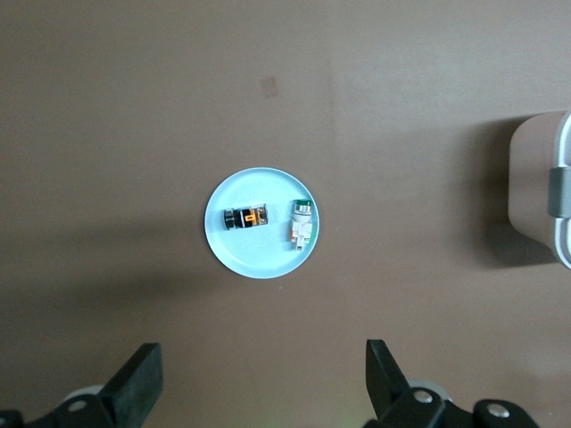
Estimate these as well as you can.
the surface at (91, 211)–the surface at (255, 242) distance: 274mm.
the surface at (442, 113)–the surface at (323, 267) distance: 317mm.
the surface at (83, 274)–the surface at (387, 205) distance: 528mm.
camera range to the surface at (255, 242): 582mm.
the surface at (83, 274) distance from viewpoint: 584mm.
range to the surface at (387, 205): 579mm.
